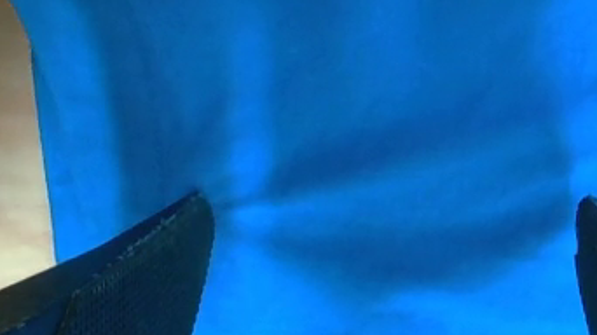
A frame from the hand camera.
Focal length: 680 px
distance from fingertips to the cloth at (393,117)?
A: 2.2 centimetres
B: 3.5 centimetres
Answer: A
